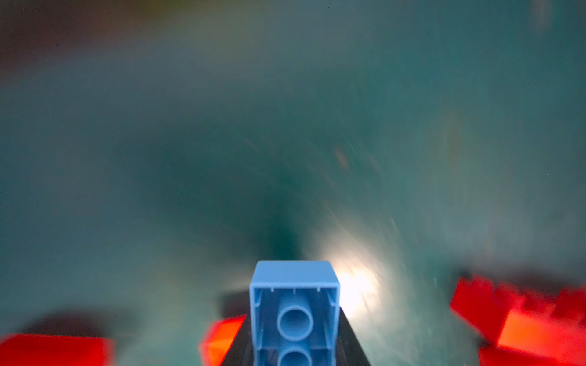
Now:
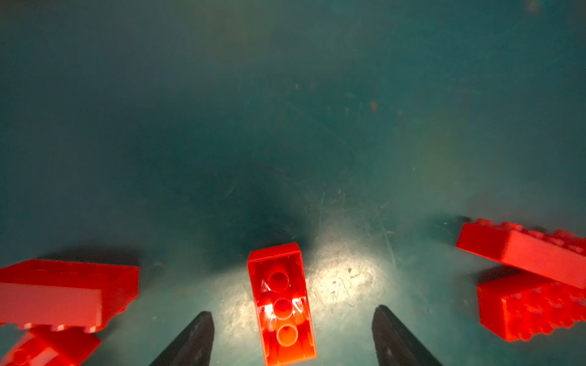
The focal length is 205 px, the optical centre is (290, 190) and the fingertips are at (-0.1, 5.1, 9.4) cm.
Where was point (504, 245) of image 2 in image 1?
[502, 325]
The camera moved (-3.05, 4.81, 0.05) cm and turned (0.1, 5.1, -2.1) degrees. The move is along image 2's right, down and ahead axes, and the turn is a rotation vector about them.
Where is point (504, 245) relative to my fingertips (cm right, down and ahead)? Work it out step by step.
Same point in image 1: (502, 325)
Lens distortion: small
With the camera's turn undone = (502, 325) rotated by (-0.1, -5.1, 2.1) degrees = (463, 321)
Parallax in y = 321 - 245 = 76 px
Pixels from centre = 321 - 190 = 131 px
Depth = (focal length * move down - pixels from centre * move ahead) / parallax = (205 * 4.81 - 131 * 0.05) / 76 = (986.05 - 6.55) / 76 = 979.5 / 76 = 12.9 cm
Right of the camera: about 13.5 cm
Down from the camera: about 3.2 cm
From the fingertips = (right, down, depth) - fingertips = (13.5, 3.2, 12.9) - (-0.1, 5.1, 9.4) = (13.6, -1.9, 3.5) cm
Between the fingers? no
